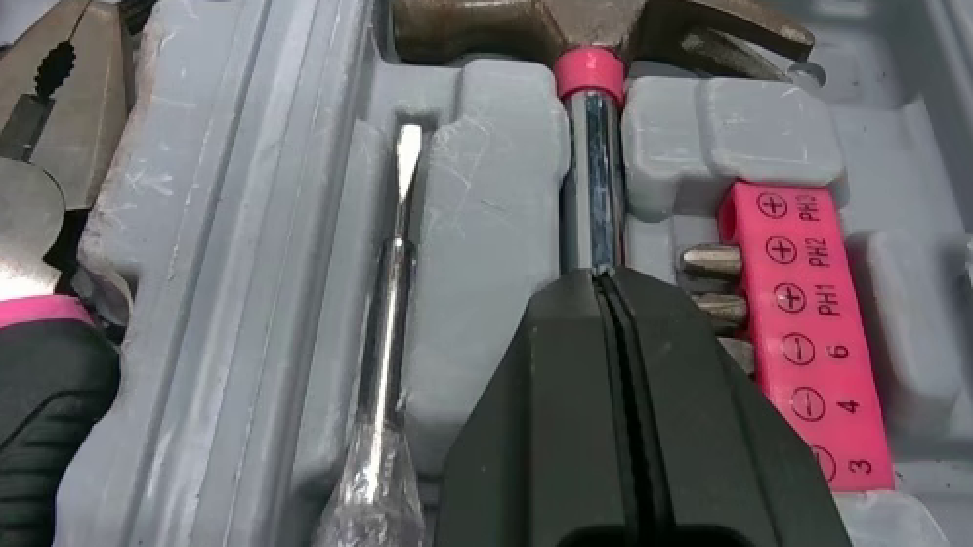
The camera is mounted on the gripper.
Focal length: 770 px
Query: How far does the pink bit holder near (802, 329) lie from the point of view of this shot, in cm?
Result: 9.8 cm
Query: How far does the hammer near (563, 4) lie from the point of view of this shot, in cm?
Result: 12.6 cm
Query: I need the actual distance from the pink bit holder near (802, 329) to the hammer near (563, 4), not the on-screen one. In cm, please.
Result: 6.4 cm
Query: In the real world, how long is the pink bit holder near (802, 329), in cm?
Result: 4.2 cm
